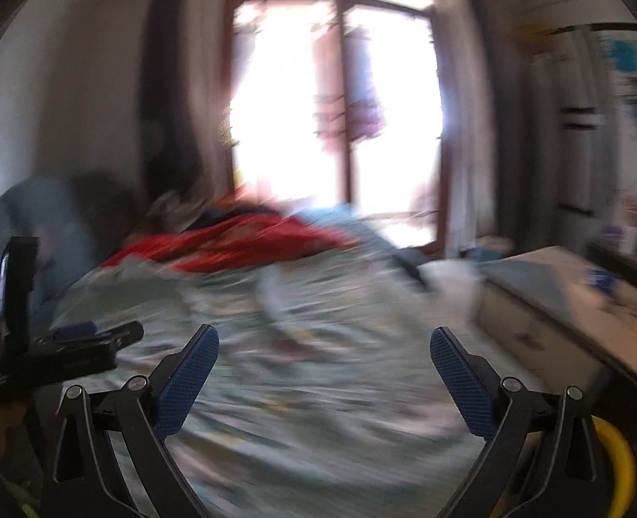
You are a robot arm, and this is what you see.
What's the distance to pixel column 408, row 185 from the camera position?
=> 1.90 metres
quick q: pixel column 248, row 467 farther from cam than pixel column 411, row 189?
=> no
depth from camera for pixel column 366, row 154
=> 1.76 metres
